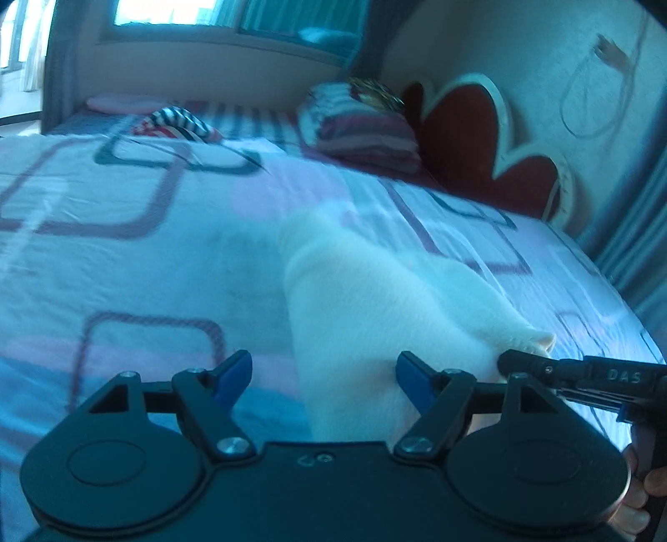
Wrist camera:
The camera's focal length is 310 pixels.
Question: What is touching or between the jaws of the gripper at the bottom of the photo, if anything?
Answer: It looks like a piece of white cloth is between or just beyond the jaws.

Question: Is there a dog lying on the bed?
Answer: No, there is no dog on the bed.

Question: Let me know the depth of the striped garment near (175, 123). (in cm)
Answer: That's 75.4 centimetres.

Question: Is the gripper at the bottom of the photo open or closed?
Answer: The gripper is open, with its two jaws spread apart.

